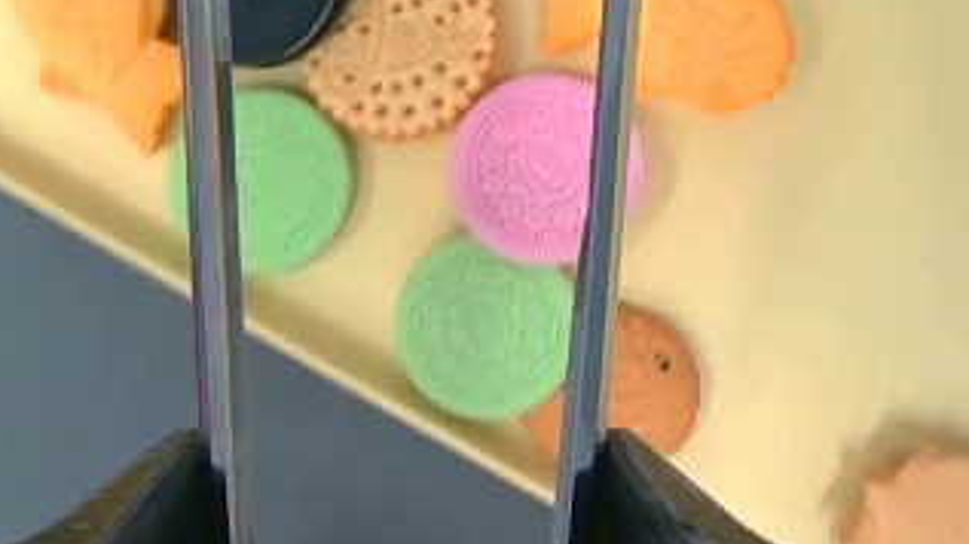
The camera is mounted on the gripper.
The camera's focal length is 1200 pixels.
Width across the pink cookie located at column 524, row 151, please. In centimeters, please.
=> 3.0
depth of the pink cookie located at column 524, row 151
In centimeters, please.
=> 27.3
